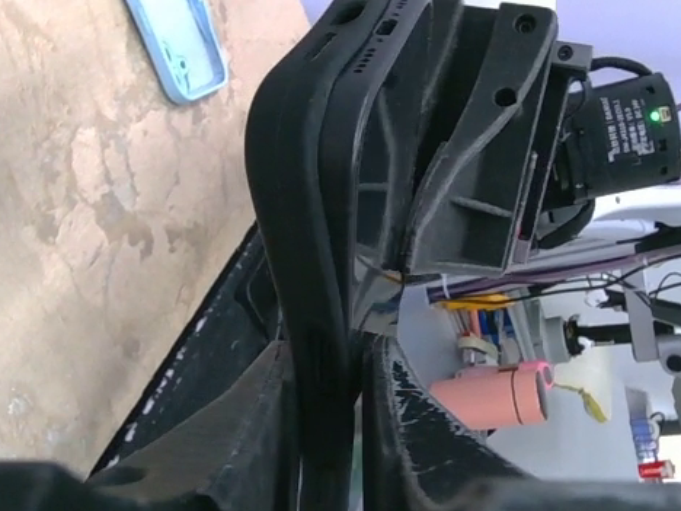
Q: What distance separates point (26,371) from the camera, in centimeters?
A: approx. 29.3 cm
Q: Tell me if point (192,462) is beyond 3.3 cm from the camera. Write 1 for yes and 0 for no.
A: 1
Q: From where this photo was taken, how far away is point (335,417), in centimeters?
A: approx. 11.7 cm
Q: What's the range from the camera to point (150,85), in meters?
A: approx. 0.413 m
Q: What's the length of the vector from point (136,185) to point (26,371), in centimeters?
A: approx. 13.2 cm
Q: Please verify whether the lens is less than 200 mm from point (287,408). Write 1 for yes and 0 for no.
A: 1
